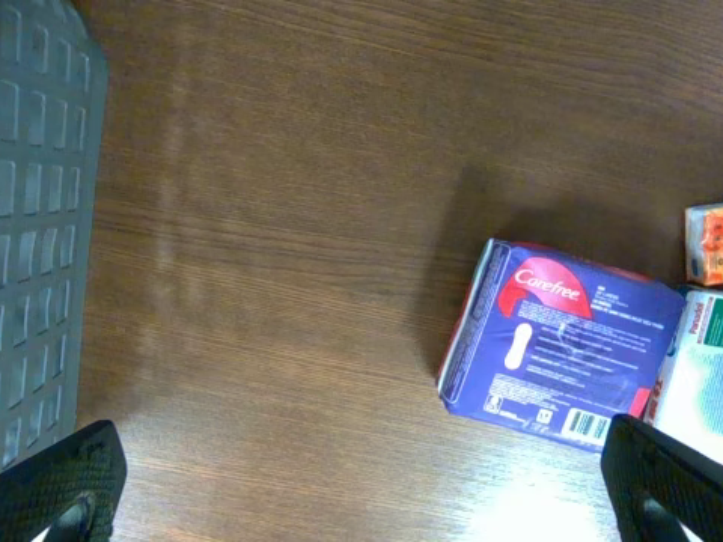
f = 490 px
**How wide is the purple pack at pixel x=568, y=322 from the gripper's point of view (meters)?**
0.127 meters

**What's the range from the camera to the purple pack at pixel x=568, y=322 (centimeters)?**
30.3 centimeters

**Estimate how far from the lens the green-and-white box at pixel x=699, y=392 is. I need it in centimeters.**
34.4 centimeters

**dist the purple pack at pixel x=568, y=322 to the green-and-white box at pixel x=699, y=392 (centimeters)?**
13.1 centimeters

